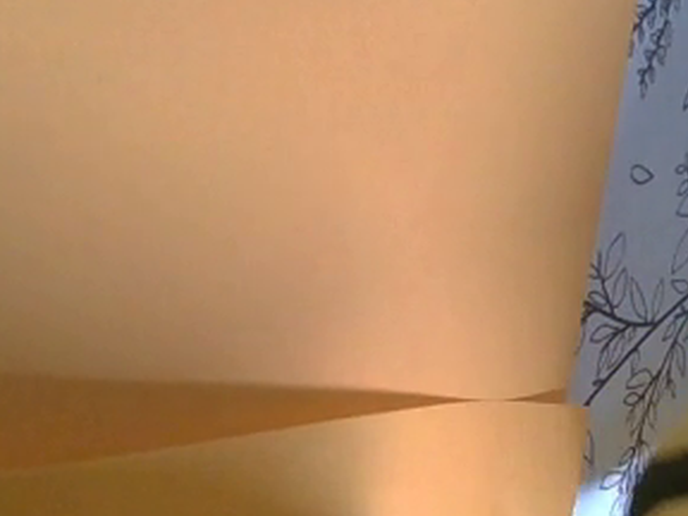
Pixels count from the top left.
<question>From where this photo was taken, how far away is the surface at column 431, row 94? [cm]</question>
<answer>9.1 cm</answer>
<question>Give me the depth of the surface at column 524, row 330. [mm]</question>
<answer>107 mm</answer>
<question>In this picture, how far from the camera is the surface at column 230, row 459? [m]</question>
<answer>0.080 m</answer>
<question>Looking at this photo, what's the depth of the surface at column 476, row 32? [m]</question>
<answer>0.095 m</answer>
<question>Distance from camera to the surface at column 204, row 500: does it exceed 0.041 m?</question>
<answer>yes</answer>
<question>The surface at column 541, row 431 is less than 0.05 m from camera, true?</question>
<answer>no</answer>
